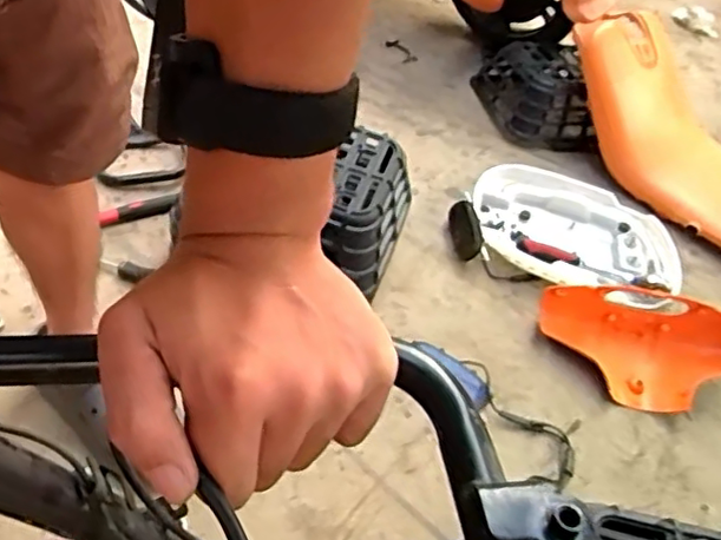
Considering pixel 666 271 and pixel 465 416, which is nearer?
pixel 465 416

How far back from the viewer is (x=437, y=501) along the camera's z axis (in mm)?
924

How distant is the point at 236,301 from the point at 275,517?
0.679 m

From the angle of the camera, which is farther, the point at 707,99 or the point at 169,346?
the point at 707,99

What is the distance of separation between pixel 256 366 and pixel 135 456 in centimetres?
4.7

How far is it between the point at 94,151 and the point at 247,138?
373 mm

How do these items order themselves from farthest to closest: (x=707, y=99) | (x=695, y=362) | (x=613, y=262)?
(x=707, y=99)
(x=613, y=262)
(x=695, y=362)

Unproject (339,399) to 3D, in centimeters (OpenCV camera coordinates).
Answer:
(-0.8, 4.3, 24.0)

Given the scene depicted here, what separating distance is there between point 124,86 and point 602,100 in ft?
3.382

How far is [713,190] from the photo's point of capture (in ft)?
4.413

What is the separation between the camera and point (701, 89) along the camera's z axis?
1.631 m

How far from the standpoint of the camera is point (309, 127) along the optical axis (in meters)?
0.234

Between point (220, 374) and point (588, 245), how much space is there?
1.136 metres

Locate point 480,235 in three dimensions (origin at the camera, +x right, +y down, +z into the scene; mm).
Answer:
(191, -57, 1187)

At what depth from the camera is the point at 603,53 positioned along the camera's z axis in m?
1.363

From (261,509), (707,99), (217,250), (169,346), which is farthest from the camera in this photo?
(707,99)

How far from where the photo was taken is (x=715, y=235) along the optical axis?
1.322 metres

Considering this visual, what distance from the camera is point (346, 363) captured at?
0.244 m

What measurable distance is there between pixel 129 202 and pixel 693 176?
0.991m

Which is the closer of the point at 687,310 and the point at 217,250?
the point at 217,250

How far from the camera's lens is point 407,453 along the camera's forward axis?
95.9 centimetres

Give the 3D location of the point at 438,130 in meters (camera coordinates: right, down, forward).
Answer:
(0.150, -0.279, 1.430)

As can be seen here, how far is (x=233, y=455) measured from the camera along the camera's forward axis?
8.68 inches
